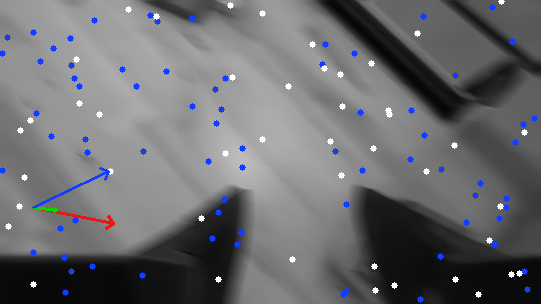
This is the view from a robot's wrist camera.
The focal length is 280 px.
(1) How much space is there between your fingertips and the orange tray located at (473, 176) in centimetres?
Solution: 26.2
